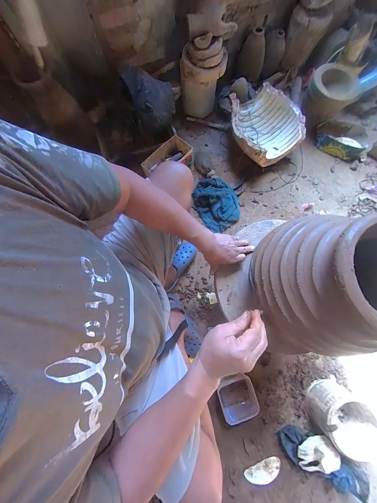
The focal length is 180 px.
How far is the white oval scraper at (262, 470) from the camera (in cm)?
65.9
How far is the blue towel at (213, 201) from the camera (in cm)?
84.0
